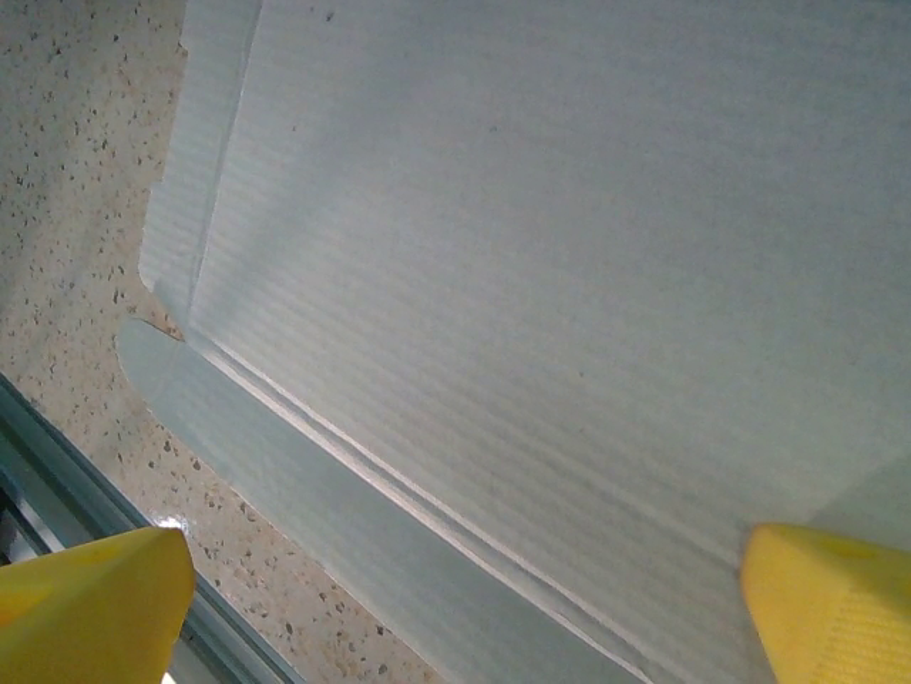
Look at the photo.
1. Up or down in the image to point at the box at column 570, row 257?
up
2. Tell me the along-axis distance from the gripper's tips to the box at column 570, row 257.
37 millimetres
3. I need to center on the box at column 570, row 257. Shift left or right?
right
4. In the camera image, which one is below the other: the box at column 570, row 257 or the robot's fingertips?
the robot's fingertips
